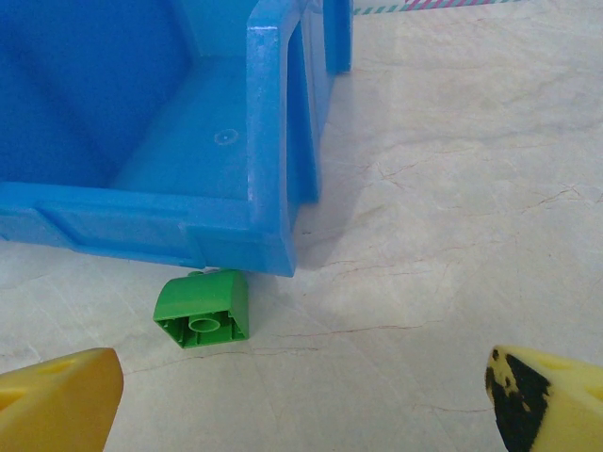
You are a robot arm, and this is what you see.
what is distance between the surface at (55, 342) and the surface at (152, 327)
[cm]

The distance is about 4.9 cm.

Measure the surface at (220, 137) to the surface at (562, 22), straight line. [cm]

Roughly 29.7 cm in a straight line.

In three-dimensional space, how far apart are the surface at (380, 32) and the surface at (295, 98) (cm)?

Close to 22.9 cm.

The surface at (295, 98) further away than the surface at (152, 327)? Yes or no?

No

